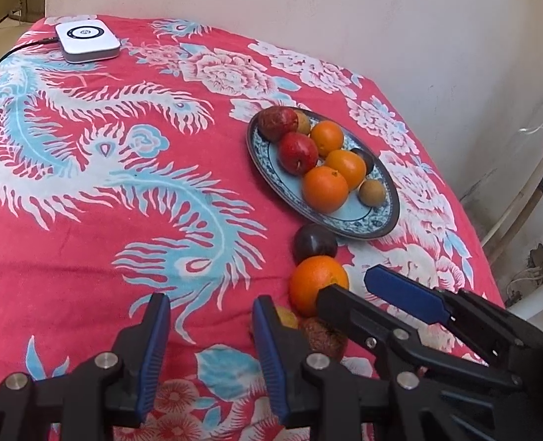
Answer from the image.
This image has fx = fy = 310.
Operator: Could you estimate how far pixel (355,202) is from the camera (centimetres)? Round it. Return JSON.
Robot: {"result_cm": 25}
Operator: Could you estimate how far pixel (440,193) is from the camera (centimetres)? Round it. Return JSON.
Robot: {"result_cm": 36}
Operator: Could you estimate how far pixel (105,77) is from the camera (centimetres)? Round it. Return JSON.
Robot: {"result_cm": 22}
